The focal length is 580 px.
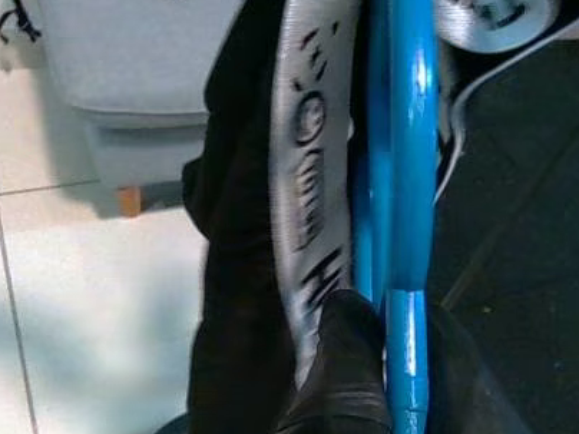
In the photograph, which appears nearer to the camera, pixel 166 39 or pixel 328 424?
pixel 328 424

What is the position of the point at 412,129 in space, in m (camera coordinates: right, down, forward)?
(0.017, -0.012, 0.080)

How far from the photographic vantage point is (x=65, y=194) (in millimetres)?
1060

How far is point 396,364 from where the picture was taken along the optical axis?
0.07 meters

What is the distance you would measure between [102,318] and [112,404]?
14.3 cm

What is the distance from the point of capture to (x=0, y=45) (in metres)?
1.17

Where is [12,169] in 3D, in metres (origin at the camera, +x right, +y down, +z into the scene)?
(-0.490, -0.081, 1.082)

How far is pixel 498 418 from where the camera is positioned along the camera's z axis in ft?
0.22

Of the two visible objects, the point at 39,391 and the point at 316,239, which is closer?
the point at 316,239

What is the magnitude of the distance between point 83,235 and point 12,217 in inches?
4.83

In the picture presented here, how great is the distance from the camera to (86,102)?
2.431 feet

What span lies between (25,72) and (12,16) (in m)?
0.12

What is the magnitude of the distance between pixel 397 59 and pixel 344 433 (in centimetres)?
5.2

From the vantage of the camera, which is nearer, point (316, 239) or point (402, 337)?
point (402, 337)

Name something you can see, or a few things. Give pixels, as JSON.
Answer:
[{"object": "blue hanger", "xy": [393, 181]}, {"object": "black garment", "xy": [241, 281]}]

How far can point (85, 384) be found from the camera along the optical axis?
83.6 centimetres

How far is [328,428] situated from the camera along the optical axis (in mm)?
62

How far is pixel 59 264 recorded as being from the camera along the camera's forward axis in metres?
0.96
